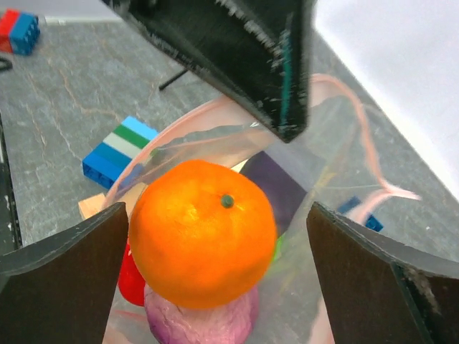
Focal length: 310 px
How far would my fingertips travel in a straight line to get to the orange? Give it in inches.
0.9 in
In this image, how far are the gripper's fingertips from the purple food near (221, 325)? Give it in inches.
2.8 in
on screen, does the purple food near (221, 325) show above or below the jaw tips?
below
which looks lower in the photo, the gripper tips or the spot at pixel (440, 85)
the gripper tips
